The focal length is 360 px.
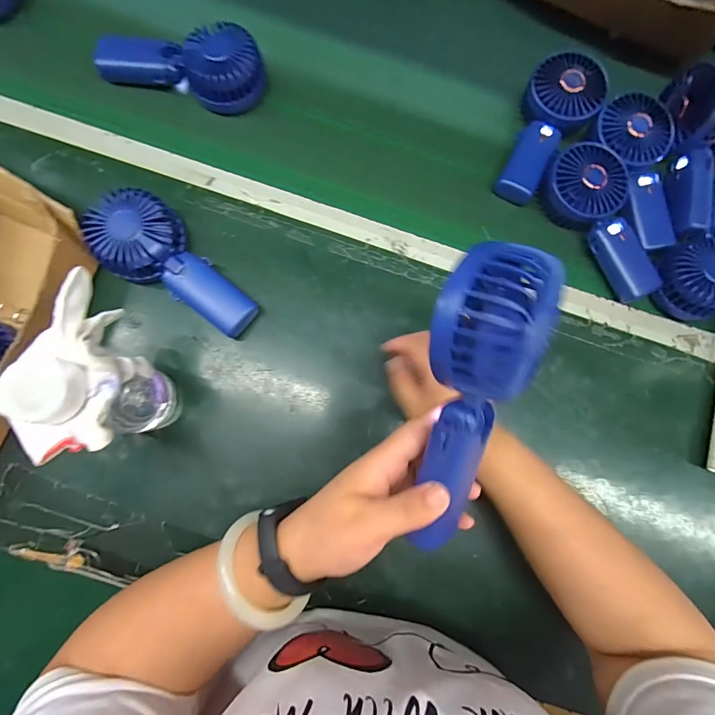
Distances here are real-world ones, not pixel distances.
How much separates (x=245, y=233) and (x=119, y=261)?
0.411 ft

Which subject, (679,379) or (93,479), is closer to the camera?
(93,479)

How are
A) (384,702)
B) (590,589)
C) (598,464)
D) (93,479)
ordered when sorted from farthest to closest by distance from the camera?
(598,464)
(93,479)
(590,589)
(384,702)

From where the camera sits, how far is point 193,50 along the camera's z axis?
39.5 centimetres

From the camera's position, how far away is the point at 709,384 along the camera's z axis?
404 millimetres

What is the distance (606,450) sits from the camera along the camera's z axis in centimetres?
39.0

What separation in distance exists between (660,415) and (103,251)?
0.596 meters

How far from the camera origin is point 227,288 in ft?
1.204

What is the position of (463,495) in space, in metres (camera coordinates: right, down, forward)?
(0.067, 0.087, 0.230)

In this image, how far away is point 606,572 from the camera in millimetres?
283

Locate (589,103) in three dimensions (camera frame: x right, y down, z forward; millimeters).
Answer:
(261, -288, 420)

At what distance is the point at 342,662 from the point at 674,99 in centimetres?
64.1

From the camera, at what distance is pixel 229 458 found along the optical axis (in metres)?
0.363

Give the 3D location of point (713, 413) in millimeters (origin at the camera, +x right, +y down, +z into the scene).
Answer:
(383, 61, 397)

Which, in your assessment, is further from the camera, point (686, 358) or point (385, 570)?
point (686, 358)

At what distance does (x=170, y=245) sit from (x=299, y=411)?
0.688 feet

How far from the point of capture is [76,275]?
0.839 ft

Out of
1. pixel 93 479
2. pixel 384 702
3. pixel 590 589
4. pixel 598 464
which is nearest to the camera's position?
pixel 384 702

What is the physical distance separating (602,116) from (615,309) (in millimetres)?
218

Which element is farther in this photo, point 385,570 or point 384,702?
point 385,570

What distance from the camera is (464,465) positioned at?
0.215 metres

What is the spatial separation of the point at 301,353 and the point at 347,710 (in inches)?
10.99

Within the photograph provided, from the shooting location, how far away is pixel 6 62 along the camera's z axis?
47.2cm
